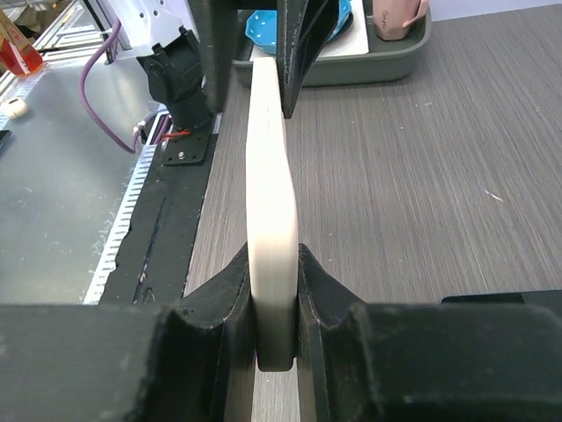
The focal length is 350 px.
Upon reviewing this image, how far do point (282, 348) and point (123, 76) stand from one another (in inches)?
30.69

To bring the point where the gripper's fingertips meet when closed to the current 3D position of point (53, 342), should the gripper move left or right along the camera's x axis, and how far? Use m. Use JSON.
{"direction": "left", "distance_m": 0.018}

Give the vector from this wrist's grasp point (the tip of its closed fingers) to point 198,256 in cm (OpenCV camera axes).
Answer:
(-10.2, 3.9, 28.1)

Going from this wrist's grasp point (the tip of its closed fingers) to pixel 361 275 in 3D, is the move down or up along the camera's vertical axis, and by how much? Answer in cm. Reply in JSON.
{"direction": "down", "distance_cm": 5.4}

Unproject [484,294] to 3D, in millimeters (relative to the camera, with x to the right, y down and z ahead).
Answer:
(203, 85, 343)

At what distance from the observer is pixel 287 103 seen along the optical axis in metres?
0.189

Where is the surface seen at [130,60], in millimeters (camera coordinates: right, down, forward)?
(-337, -333, 756)

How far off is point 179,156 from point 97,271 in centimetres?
20.4

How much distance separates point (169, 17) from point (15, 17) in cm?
110.6

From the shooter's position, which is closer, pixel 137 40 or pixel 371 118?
pixel 137 40

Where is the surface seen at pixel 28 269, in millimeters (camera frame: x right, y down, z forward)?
(-341, 79, 457)

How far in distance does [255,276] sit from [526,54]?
679mm

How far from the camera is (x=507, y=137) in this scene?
1.518 feet

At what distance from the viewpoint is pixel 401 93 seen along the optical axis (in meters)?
0.550

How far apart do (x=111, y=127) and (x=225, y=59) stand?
510 millimetres

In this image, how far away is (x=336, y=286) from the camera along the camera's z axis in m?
0.094

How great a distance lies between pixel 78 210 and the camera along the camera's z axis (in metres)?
0.507

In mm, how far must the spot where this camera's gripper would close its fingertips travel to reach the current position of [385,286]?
256

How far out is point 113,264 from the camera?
442 millimetres

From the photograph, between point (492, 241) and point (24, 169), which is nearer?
point (492, 241)

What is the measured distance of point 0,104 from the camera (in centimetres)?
73.3

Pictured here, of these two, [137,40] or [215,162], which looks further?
[215,162]

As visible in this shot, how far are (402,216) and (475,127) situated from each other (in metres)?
0.189

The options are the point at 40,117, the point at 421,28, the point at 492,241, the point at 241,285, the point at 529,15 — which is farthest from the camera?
the point at 40,117

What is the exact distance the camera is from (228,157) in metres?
0.526

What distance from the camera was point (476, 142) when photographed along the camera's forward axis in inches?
18.30

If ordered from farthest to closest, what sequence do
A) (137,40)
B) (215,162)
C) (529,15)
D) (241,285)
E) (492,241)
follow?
(529,15), (215,162), (137,40), (492,241), (241,285)
